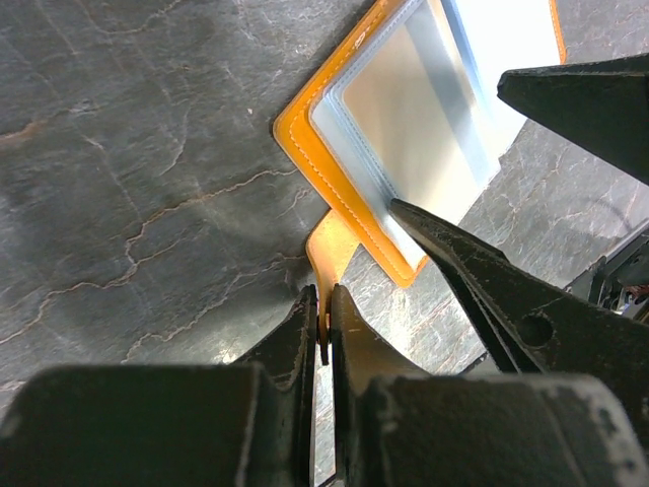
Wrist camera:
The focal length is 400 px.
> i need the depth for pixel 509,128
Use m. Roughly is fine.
0.20 m
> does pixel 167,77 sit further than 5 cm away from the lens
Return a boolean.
true
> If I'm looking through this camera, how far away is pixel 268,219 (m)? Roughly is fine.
0.13 m
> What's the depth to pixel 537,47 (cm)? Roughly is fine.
20 cm
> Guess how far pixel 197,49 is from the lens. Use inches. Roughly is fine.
4 in
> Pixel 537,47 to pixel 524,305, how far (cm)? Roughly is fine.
16 cm
